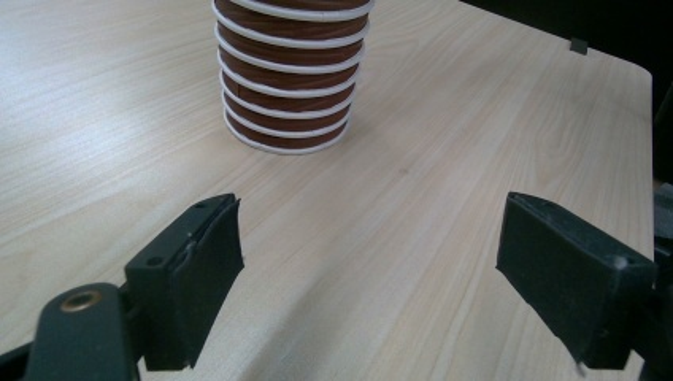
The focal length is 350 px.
- When you look at this photo, can you tell me which of the two, point (x=623, y=23) or point (x=651, y=288), is positioned farther away from the camera that took it?
= point (x=623, y=23)
- Is it point (x=275, y=34) or point (x=45, y=70) that's farther from the camera?
= point (x=45, y=70)
- What is the depth value of point (x=276, y=319) in cm? Round it. Number only.
= 15
- Tell me how far into the scene point (x=623, y=273) sits, measured from the camera. In cm, please. Round it. Number only.
= 6
- Estimate how far point (x=623, y=23) lies from point (x=623, y=273) in the physical scene. In cm, please. Round it. Number only.
= 60
- Estimate the distance that separates point (x=45, y=70) and point (x=580, y=353). In cm, please. Round it. Number only.
= 33
- Find the distance between point (x=580, y=353) and the camera. In cm, please. Round it. Number only.
= 7
